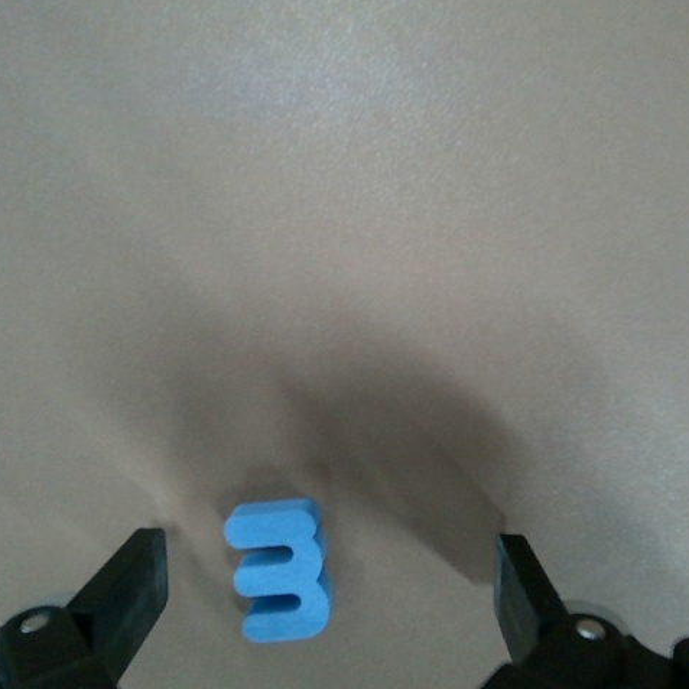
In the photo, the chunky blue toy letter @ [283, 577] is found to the left of the gripper.
